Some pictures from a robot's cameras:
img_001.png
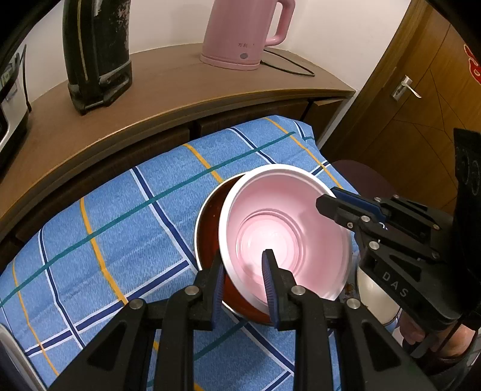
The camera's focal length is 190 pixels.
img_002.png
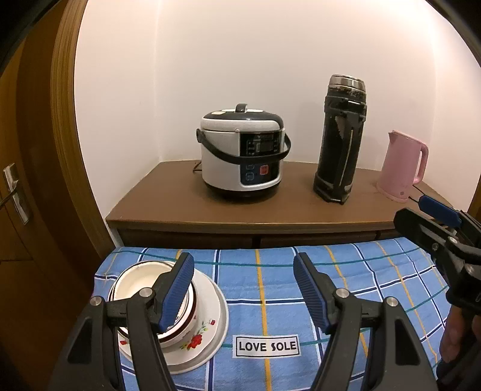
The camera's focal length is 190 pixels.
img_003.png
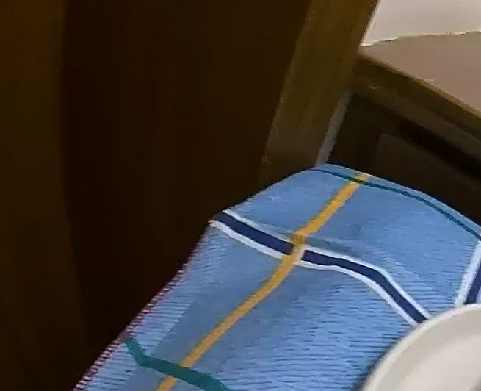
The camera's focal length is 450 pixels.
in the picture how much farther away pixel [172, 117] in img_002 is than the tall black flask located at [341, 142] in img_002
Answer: Around 0.252 m, I think.
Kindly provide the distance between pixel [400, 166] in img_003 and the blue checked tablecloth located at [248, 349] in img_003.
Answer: Around 0.200 m.
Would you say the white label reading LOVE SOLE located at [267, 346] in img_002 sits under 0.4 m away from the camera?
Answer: yes
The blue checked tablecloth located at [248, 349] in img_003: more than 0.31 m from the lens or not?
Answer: no
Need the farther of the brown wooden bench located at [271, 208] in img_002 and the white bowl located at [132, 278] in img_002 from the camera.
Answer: The brown wooden bench is farther.
